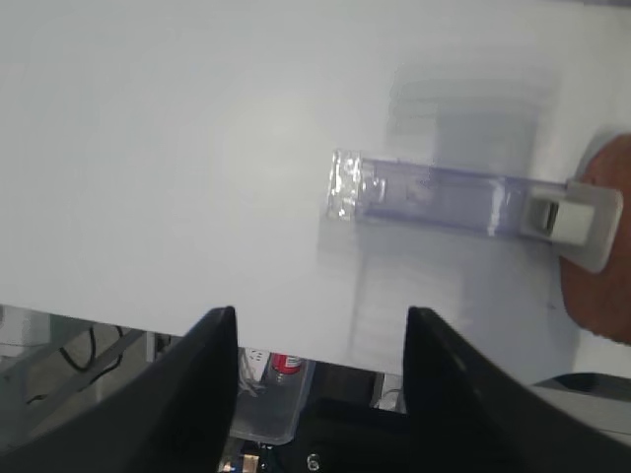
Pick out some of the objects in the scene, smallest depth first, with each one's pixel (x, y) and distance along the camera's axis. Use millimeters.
brown round object: [600, 303]; 210 mm
red can: [283, 364]; 310 mm

